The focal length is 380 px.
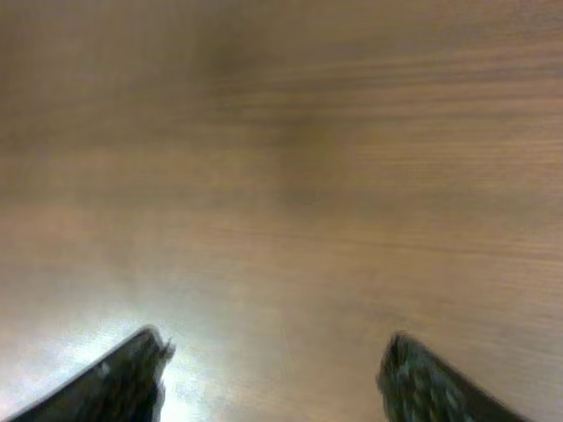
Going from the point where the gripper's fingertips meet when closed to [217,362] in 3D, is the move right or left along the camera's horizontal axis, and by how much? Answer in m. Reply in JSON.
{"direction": "left", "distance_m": 0.039}

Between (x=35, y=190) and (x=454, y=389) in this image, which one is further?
(x=35, y=190)

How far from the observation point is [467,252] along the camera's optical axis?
18.6 centimetres

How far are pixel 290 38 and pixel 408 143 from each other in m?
0.106

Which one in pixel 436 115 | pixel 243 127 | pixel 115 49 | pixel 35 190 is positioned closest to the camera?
pixel 436 115

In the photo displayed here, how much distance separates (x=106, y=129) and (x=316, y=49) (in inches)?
7.40

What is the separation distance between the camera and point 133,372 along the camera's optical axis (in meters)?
0.076

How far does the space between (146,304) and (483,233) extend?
0.729 feet

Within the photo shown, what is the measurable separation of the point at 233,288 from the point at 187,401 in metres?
0.083

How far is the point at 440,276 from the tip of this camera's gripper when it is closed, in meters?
0.125

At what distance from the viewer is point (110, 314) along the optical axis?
0.945 ft

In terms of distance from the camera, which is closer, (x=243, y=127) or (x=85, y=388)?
(x=85, y=388)

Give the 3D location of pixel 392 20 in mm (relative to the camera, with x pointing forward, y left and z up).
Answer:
(215, -63, 108)

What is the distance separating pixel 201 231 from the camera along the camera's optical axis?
258mm

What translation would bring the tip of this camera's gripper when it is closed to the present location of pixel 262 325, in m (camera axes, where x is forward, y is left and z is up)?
(0.136, 0.010, -0.035)

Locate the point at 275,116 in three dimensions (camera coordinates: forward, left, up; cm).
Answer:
(24.3, 0.4, 6.0)

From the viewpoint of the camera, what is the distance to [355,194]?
21.4 centimetres

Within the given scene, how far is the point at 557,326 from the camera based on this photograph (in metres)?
0.167

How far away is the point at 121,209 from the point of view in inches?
11.63

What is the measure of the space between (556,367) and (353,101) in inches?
6.39

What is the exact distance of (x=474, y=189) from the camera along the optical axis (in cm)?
18.7

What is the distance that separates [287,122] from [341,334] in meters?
0.130

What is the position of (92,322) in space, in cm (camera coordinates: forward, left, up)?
(29.6, 14.9, -8.8)

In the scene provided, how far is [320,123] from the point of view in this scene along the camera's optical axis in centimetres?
22.8

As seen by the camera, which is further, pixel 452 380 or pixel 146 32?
pixel 146 32

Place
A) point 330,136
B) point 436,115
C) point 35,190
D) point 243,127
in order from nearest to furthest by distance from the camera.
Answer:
1. point 436,115
2. point 330,136
3. point 243,127
4. point 35,190

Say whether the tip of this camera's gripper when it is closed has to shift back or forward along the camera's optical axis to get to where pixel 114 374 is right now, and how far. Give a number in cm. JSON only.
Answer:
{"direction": "back", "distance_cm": 2.6}
